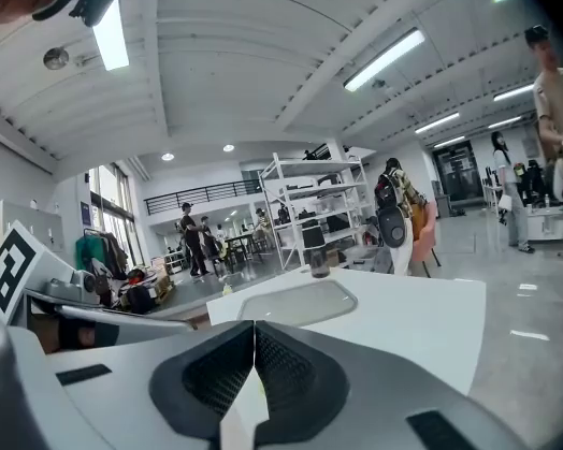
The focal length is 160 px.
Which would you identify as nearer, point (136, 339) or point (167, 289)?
point (136, 339)

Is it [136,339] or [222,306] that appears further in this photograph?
[222,306]

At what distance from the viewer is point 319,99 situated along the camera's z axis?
246.1cm

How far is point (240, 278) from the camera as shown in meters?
2.68

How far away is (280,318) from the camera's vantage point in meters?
0.43

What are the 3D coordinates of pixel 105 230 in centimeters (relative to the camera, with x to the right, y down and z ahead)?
(-457.5, 2.7, 283.3)

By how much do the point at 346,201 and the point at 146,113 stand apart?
338.6 centimetres

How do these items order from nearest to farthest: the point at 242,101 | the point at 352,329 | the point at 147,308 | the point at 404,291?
1. the point at 352,329
2. the point at 404,291
3. the point at 147,308
4. the point at 242,101

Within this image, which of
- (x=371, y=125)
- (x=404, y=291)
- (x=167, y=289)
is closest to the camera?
(x=404, y=291)

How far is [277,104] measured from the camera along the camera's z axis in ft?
7.82

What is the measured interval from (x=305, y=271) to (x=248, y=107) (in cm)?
261.5

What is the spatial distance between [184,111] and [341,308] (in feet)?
9.03

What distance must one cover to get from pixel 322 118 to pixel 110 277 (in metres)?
4.87

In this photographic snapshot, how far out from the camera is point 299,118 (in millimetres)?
2931

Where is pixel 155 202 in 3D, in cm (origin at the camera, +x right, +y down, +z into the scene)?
(-427.9, -86.9, 459.0)

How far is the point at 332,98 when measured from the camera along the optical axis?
2486mm

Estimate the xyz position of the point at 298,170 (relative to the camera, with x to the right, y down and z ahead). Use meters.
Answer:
(0.289, -0.920, 2.709)

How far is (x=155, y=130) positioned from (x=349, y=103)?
3367 mm

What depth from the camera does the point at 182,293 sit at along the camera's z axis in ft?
7.80

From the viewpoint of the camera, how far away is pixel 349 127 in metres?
3.65

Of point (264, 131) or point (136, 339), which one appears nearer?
point (136, 339)

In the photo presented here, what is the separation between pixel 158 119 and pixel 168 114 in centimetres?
27.0

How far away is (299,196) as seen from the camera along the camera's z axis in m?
2.62
